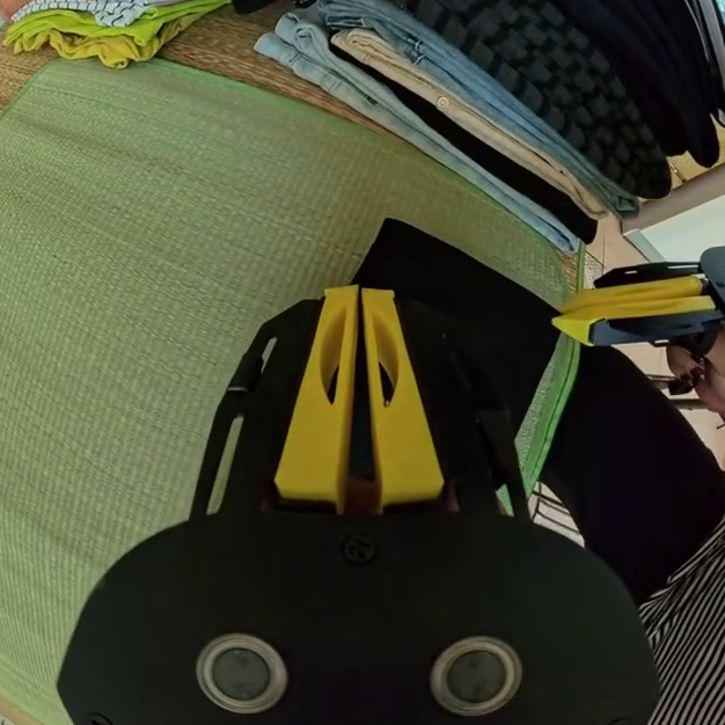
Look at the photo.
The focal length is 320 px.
Is it the point at 335,228 or the point at 134,415 that's farther from the camera? Tell me briefly.
The point at 335,228 is further.
Quick one: depth of the point at 134,417 (centimeters)? Tell me briefly.
Maybe 23.3 cm.
How far off is the point at 105,456 from whoever took this picture (centimeters)? Tell me briefly.
Depth: 22.4 cm.
what depth is the point at 182,363 at
Report lengths in centimeters. Tell me briefly.
Maybe 24.4 cm.
Give me the range from the camera to the point at 97,195. Report lengths in centimeters. Tell me briefly.
About 21.7 cm from the camera.
